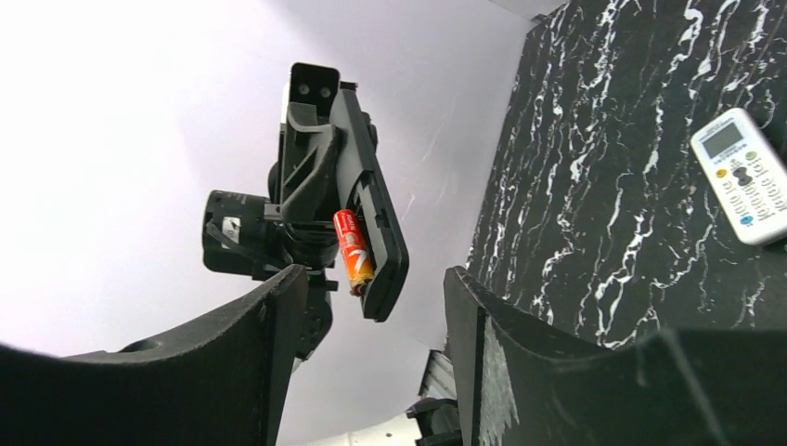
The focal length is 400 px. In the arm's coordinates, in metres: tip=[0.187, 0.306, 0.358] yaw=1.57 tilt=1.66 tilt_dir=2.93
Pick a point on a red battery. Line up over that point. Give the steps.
Red battery: pixel (354, 248)
Spot straight below the gripper: (374, 275)
Error right in the image: about -0.005 m
Error up in the image: about 0.018 m
Image right, in the arm's axes = (cos(yaw), sin(yaw)) = (cos(1.57), sin(1.57)) = (0.001, 1.000)
Image up, in the arm's axes = (-sin(yaw), cos(yaw)) = (-1.000, 0.001)
Move = error right * image right + error up * image up = -0.005 * (0.001, 1.000) + 0.018 * (-1.000, 0.001) = (-0.018, -0.005) m
Goal = tip + move = (0.187, 0.306) + (-0.018, -0.005) = (0.169, 0.301) m
Distance to move = sqrt((-0.018)^2 + (-0.005)^2) = 0.019 m
Lined up already (within 0.02 m)? 0.019 < 0.02, so yes
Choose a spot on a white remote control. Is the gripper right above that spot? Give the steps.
White remote control: pixel (741, 163)
Spot straight below the gripper: (374, 275)
Error right in the image: about 0.066 m
Error up in the image: about 0.197 m
Image right, in the arm's axes = (cos(yaw), sin(yaw)) = (cos(1.57), sin(1.57)) = (0.001, 1.000)
Image up, in the arm's axes = (-sin(yaw), cos(yaw)) = (-1.000, 0.001)
Move = error right * image right + error up * image up = 0.066 * (0.001, 1.000) + 0.197 * (-1.000, 0.001) = (-0.197, 0.066) m
Goal = tip + move = (0.187, 0.306) + (-0.197, 0.066) = (-0.010, 0.372) m
Distance to move = sqrt((-0.197)^2 + 0.066^2) = 0.208 m
Lined up (within 0.02 m)? 0.208 >= 0.02, so no
